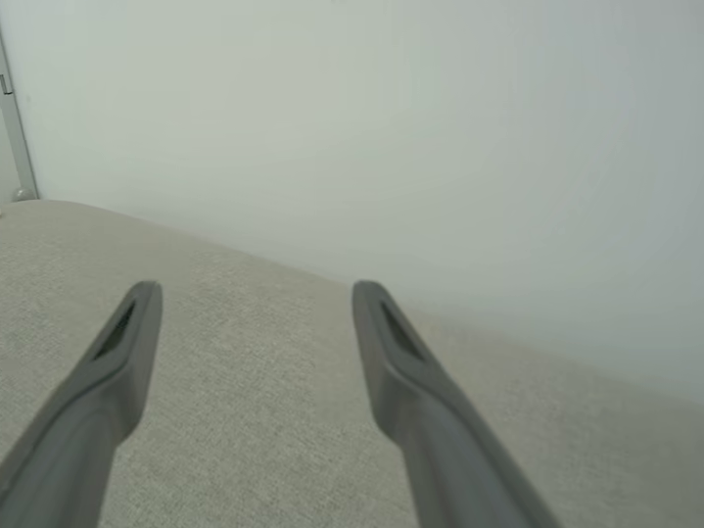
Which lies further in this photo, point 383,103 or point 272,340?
point 383,103

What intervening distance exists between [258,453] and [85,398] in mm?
217

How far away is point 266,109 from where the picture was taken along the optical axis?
0.61 m

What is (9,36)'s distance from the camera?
749 mm

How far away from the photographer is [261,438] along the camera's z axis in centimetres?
27.7

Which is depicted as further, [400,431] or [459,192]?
[459,192]

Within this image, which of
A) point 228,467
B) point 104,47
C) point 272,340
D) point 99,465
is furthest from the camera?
point 104,47

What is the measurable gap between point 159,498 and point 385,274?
43.4 cm

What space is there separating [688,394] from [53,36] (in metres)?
0.98

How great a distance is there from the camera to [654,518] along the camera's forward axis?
0.921 feet

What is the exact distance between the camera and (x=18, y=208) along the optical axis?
1.821ft

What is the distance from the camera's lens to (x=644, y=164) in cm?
48.8

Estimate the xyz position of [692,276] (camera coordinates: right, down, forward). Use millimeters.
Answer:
(314, 12, 510)

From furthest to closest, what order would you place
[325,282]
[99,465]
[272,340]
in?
1. [325,282]
2. [272,340]
3. [99,465]

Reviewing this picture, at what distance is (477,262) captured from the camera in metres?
0.58

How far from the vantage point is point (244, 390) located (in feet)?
1.01

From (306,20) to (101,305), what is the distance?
0.39 metres

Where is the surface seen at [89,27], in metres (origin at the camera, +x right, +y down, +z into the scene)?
(-0.399, -0.368, 0.668)

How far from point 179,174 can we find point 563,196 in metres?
0.51

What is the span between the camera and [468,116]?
1.721 feet

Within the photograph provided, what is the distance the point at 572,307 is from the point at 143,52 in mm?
642

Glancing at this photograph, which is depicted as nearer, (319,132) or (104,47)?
(319,132)

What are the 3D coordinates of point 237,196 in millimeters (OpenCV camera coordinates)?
(-165, -100, 678)
